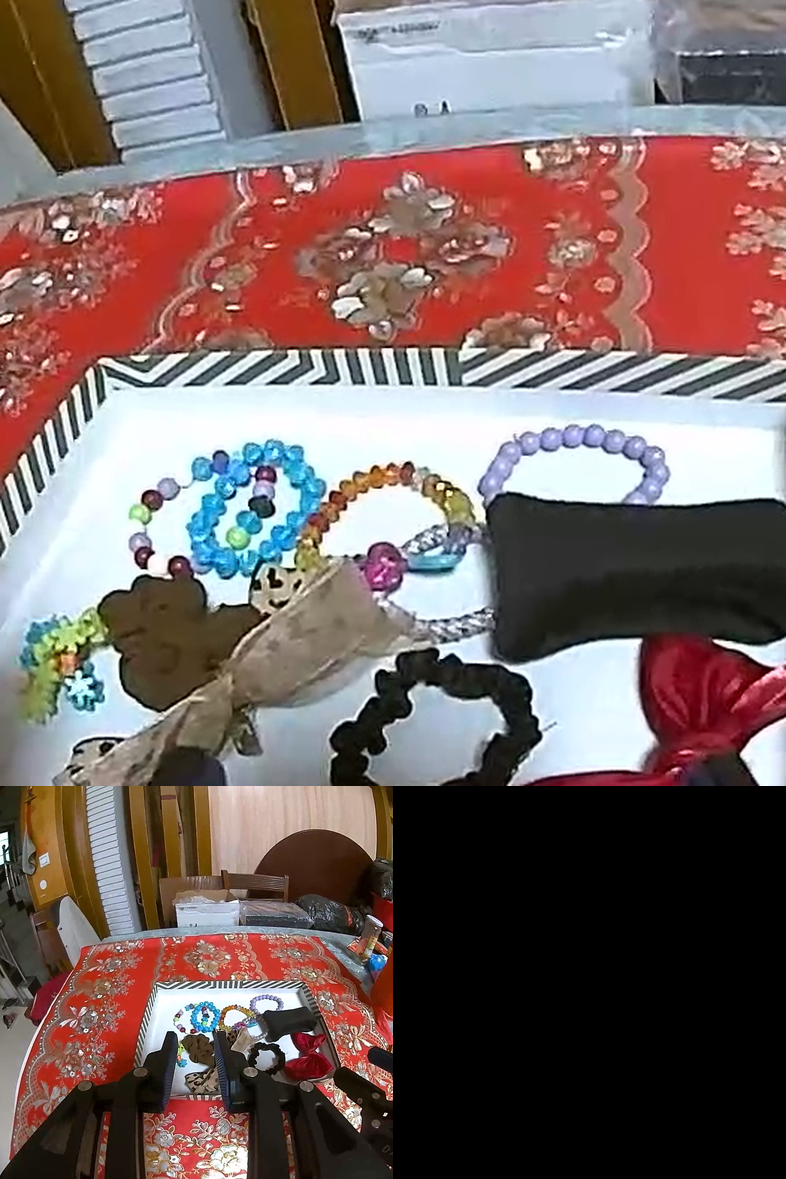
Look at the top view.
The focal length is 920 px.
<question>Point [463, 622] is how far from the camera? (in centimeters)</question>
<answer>Roughly 30.5 cm from the viewpoint.</answer>
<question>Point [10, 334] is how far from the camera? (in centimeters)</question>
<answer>Roughly 56.1 cm from the viewpoint.</answer>
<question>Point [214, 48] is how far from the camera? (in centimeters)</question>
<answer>Roughly 121.5 cm from the viewpoint.</answer>
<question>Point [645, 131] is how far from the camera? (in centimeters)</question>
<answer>Roughly 61.0 cm from the viewpoint.</answer>
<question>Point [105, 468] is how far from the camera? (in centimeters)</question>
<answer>Roughly 42.1 cm from the viewpoint.</answer>
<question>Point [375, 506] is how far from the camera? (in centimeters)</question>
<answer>Roughly 36.3 cm from the viewpoint.</answer>
